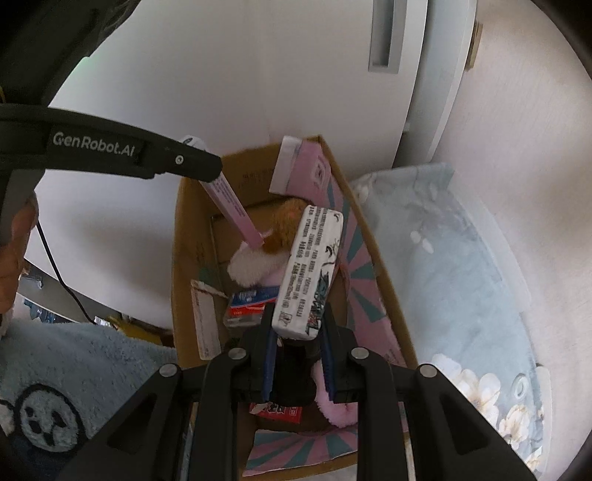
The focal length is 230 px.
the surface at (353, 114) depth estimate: 10 inches.
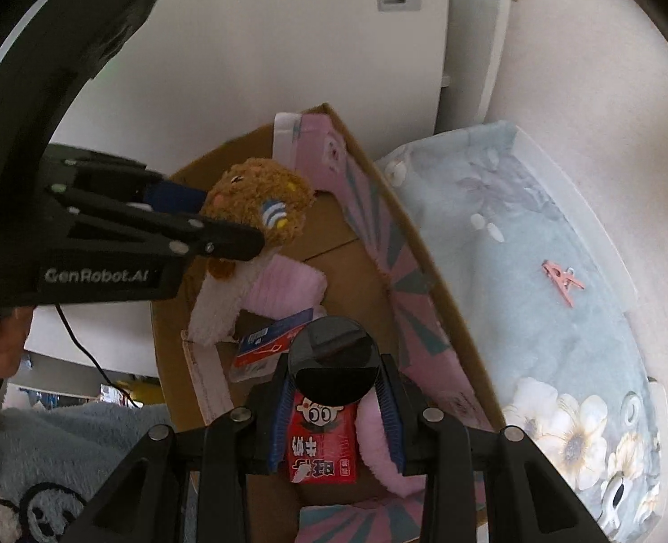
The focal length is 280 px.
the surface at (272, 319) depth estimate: 9 inches.
